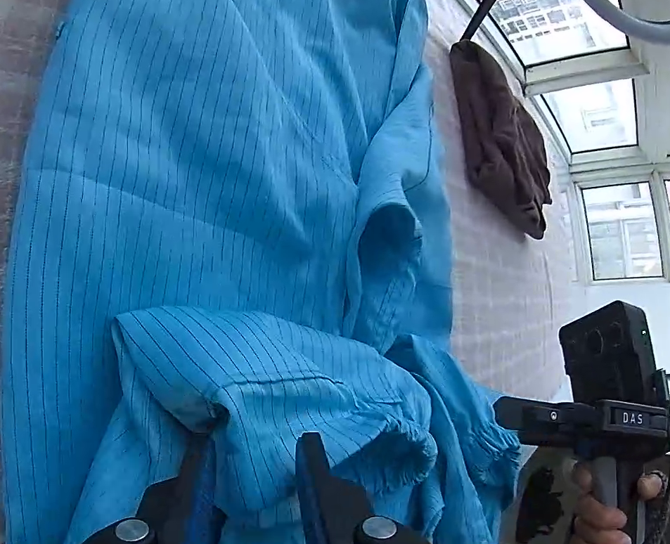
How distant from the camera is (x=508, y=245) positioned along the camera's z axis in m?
0.530

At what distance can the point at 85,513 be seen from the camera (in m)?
0.099

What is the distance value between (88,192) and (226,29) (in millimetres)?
103

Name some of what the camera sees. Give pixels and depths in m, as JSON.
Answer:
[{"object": "blue pinstriped garment", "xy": [207, 138], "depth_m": 0.166}]

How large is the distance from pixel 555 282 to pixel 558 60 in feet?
1.663

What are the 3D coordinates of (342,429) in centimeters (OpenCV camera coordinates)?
(0.4, 5.3, 14.1)

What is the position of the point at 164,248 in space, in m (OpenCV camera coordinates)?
(-0.061, -0.010, 0.149)

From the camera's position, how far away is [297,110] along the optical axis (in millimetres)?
213

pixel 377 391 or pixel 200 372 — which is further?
pixel 377 391

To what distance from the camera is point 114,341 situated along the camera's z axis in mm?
126

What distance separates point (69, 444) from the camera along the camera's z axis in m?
0.114

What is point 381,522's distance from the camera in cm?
7.6

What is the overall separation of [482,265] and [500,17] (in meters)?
0.588

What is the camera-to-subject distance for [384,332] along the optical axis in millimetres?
227

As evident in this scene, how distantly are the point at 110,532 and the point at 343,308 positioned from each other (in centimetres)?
16.2

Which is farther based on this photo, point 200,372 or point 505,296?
point 505,296

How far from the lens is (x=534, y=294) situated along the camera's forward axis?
63.2 cm

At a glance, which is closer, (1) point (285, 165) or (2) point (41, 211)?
(2) point (41, 211)
